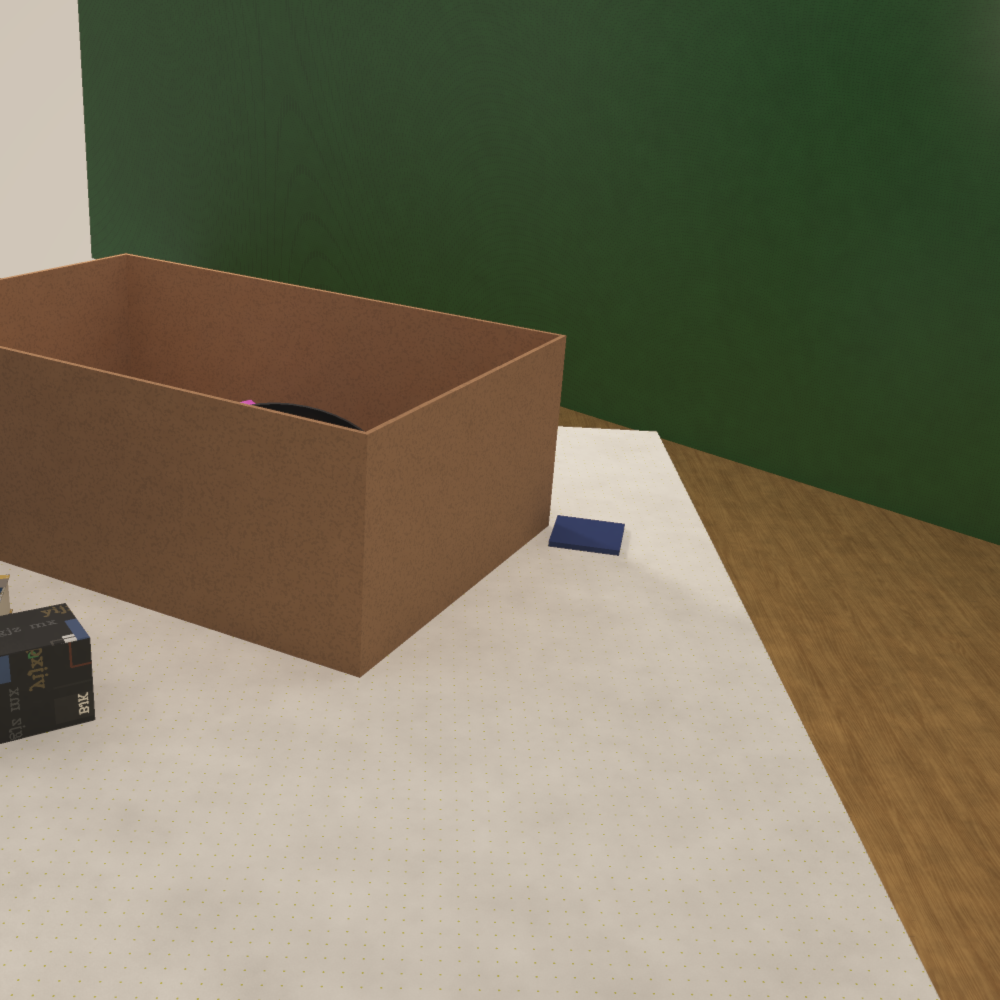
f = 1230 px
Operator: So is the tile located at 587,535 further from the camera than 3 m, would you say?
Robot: no
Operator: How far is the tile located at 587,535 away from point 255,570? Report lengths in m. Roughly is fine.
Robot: Looks like 0.4 m.
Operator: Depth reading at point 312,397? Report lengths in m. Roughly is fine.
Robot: That's 1.5 m.
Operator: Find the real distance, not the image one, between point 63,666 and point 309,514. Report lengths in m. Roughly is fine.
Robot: Around 0.2 m, point to point.
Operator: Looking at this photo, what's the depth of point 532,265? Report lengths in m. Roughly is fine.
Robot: The depth is 4.4 m.
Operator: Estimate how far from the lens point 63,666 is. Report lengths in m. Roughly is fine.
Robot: Point 63,666 sits about 0.9 m away.
